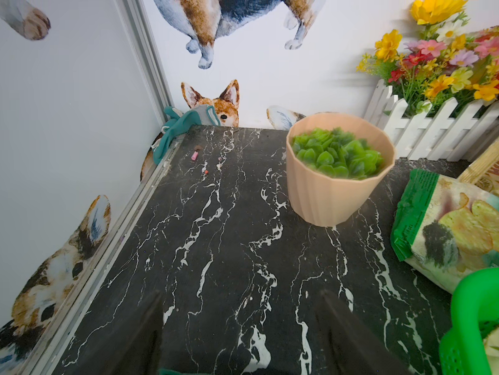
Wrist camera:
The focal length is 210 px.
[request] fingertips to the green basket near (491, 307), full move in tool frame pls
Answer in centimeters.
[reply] Shift 24.5 cm to the right, 10.8 cm down and 7.0 cm forward.
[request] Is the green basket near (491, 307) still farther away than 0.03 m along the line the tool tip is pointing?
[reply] Yes
